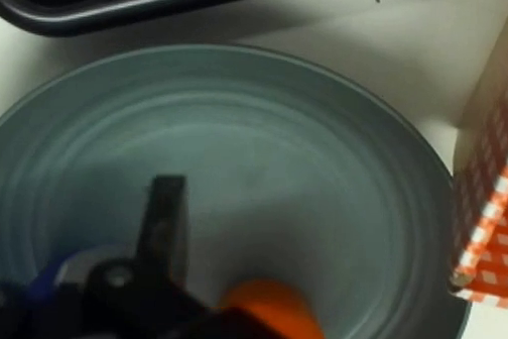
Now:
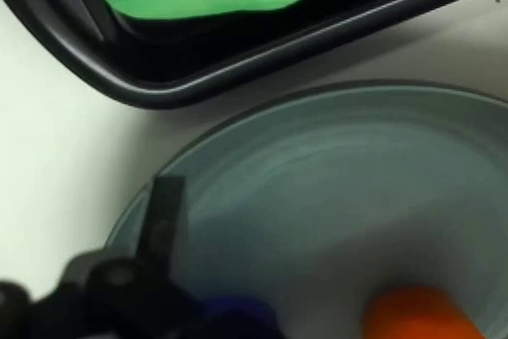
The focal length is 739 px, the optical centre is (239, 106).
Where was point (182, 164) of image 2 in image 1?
[55, 94]
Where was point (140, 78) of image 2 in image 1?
out of view
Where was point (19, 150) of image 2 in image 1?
out of view
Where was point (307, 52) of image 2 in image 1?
[186, 5]
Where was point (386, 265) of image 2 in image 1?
[247, 250]
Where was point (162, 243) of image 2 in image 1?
on the gripper
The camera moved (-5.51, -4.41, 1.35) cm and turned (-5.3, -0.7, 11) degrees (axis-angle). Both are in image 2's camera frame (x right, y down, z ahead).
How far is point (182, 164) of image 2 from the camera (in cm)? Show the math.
In image 1: (55, 94)
Lens distortion: small
With the camera's turn undone = (55, 94) rotated by (5.3, 0.7, -11) degrees = (58, 60)
Shift in x = 58 − 182 = -124 px
Pixels from centre = 58 − 239 = -181 px
Depth = (focal length × move right − pixels from centre × move ahead) ÷ shift = (739 × (-5.51) − (-181) × 1.35) ÷ (-124) = (-4071.89 − (-244.35)) ÷ (-124) = -3827.54 ÷ (-124) = 30.9 cm
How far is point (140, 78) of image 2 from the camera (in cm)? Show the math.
In image 1: out of view, so can't triangulate
Estimated depth ≈ 29.3 cm
